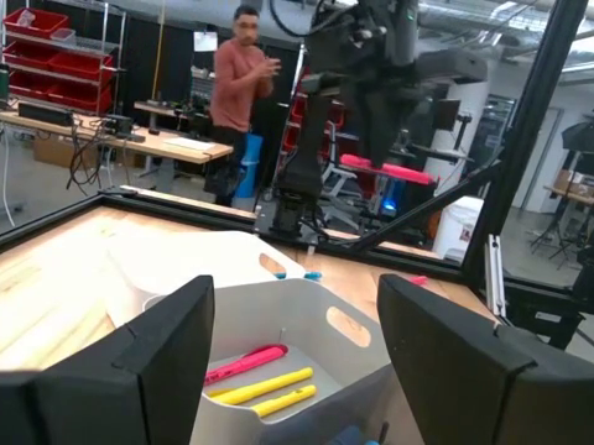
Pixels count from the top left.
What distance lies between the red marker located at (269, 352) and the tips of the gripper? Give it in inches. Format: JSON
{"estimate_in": 13}

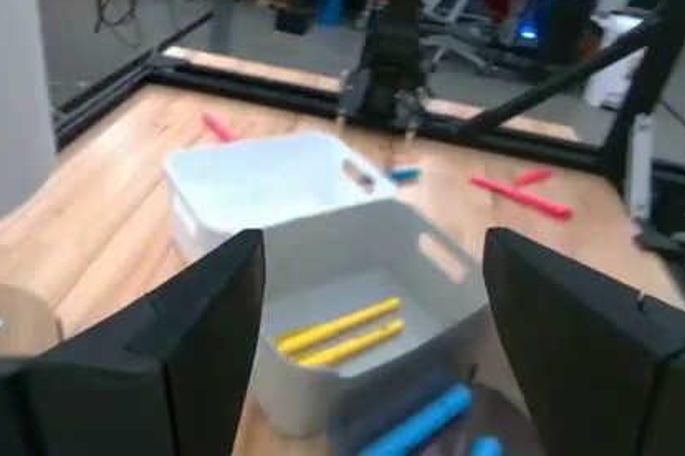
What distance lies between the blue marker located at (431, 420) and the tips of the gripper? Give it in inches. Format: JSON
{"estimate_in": 12}

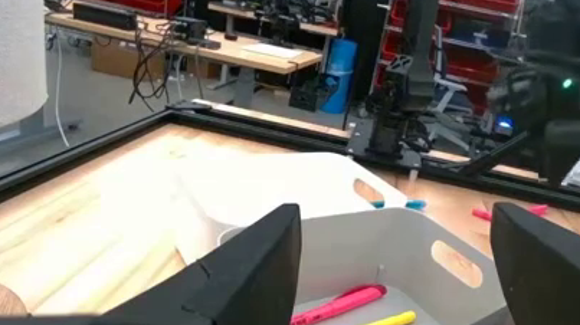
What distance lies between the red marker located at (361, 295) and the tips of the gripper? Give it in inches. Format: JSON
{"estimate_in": 12}

